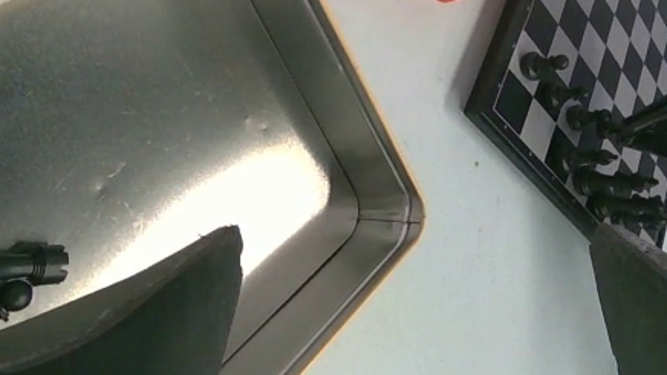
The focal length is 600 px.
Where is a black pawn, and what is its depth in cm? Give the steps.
Pixel: (537, 69)
Endpoints: (520, 66), (568, 66)
Size in pixels = 568 - 520 = 48 px
True size ≈ 3.3 cm
Distance = focal length * true size / size in pixels = 600 * 3.3 / 48 = 41.2 cm
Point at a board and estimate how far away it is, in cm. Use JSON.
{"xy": [595, 2], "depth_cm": 51.6}
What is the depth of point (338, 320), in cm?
26.5
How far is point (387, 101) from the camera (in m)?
0.36
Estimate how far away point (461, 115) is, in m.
0.41
